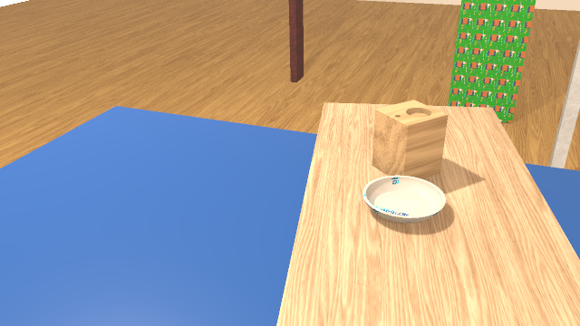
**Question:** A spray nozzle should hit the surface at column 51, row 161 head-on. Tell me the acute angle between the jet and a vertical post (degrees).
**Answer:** approximately 0 degrees

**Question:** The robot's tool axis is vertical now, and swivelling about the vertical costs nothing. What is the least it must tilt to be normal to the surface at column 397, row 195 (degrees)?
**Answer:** approximately 1 degree

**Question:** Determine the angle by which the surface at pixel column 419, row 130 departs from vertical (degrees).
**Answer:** approximately 0 degrees

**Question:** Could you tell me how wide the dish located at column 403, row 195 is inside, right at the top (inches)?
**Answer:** approximately 3 inches

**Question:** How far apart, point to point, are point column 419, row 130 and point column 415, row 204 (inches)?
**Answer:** approximately 3 inches

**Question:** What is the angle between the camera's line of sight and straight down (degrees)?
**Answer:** approximately 62 degrees

